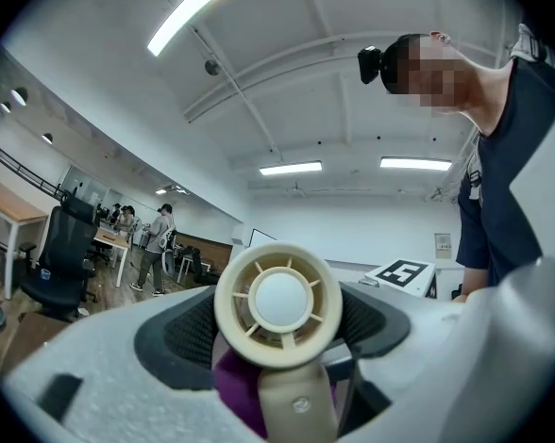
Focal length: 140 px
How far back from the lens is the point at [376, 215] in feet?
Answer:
9.7
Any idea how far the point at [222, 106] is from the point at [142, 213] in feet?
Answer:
16.4
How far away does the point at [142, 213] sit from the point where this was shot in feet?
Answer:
13.8
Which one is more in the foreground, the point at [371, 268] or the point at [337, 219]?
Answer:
point at [371, 268]
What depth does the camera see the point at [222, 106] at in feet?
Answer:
6.5
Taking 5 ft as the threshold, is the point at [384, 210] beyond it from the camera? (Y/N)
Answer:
Y
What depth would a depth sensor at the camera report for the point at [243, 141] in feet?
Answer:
9.4
